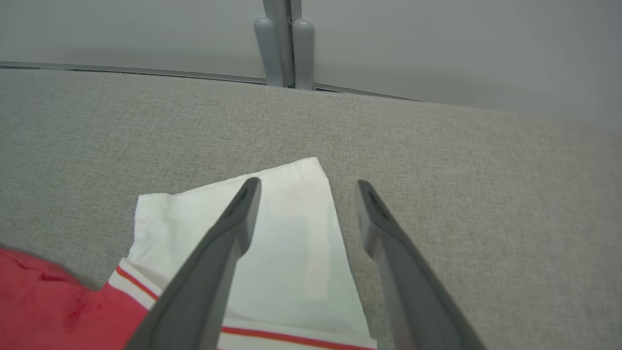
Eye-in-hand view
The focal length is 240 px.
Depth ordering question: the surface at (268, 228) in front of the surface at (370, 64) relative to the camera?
Yes
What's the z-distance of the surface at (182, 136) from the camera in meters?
0.197
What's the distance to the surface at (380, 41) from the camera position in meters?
0.432
